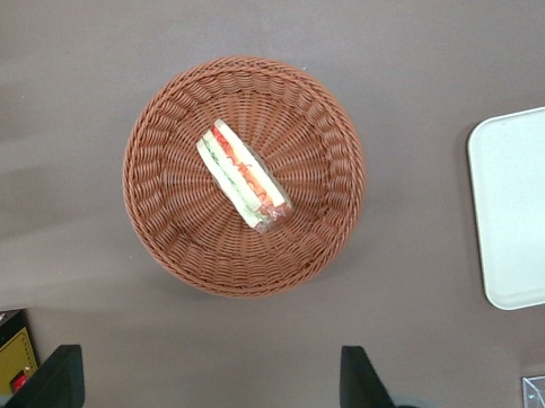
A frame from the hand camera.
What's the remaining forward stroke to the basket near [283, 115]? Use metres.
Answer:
0.411 m along the approach axis.
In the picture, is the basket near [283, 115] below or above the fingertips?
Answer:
In the picture, the basket near [283, 115] is above the fingertips.
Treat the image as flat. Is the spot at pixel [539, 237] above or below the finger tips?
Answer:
In the image, the spot at pixel [539, 237] is above the finger tips.
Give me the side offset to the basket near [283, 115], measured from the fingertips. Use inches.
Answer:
Roughly 2.3 in right for the basket near [283, 115].
